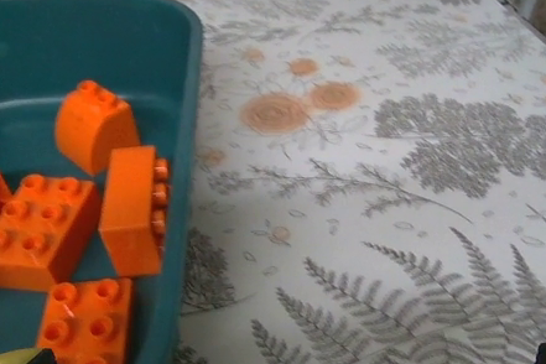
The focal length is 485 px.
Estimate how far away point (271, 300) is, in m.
0.201
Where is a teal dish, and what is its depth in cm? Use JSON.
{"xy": [17, 51], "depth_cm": 26.8}
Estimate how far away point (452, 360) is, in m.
0.183
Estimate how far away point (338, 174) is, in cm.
25.5
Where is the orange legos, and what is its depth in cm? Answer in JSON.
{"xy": [30, 231], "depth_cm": 19.7}
